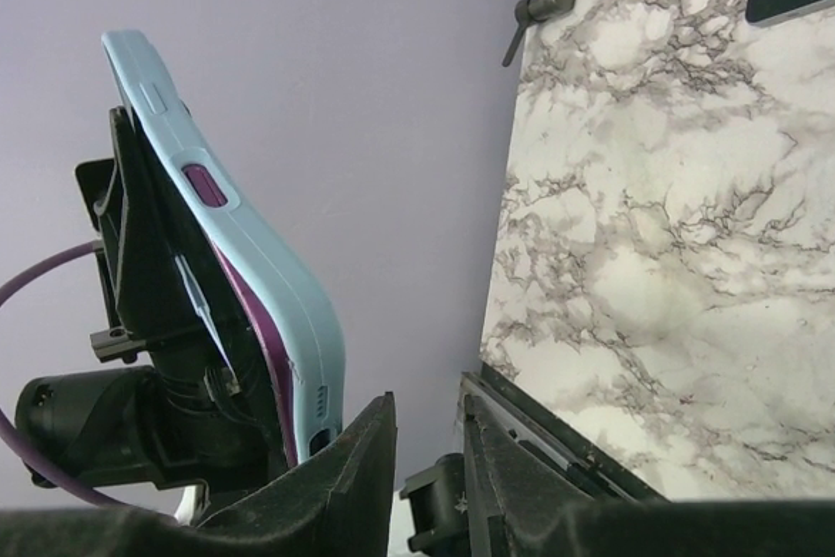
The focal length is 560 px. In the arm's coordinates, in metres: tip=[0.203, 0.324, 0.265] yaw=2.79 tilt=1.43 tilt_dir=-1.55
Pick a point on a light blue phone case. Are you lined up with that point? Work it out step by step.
Light blue phone case: at (289, 309)
Going straight down, the gripper lands: right of the picture
Error right in the picture ≈ 0.039 m (measured parallel to the ground, though from here the point appears left of the landing spot)
Error up in the picture ≈ 0.010 m
Picture right, in the arm's axes = (cos(yaw), sin(yaw)) = (cos(2.79), sin(2.79)) = (-0.939, 0.344)
Picture up, in the arm's axes = (-sin(yaw), cos(yaw)) = (-0.344, -0.939)
Move = error right * picture right + error up * picture up = 0.039 * (-0.939, 0.344) + 0.010 * (-0.344, -0.939) = (-0.040, 0.004) m
Goal = tip + move = (0.203, 0.324) + (-0.040, 0.004) = (0.163, 0.328) m
Length of the move = sqrt((-0.040)^2 + 0.004^2) = 0.040 m
Lined up (within 0.02 m)? 0.040 >= 0.02, so no
